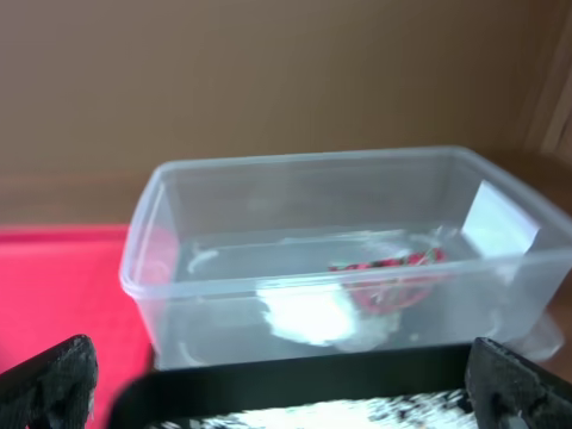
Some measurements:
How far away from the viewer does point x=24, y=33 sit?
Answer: 485 mm
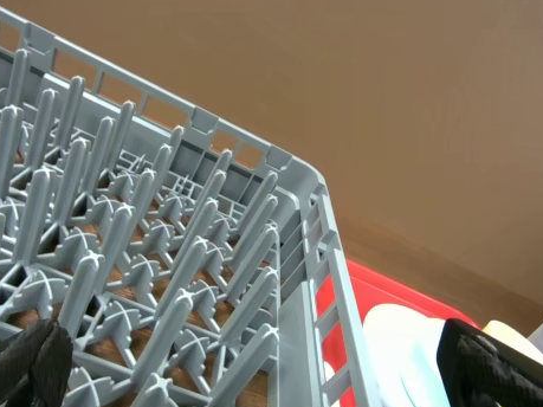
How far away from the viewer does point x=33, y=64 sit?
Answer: 394 mm
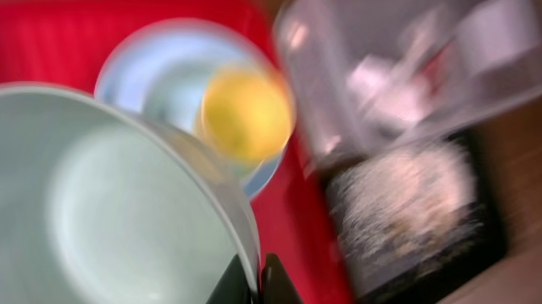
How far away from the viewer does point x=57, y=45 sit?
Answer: 268 mm
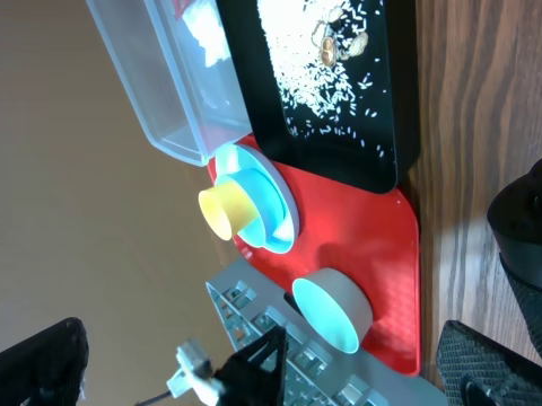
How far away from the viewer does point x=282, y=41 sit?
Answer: 355 mm
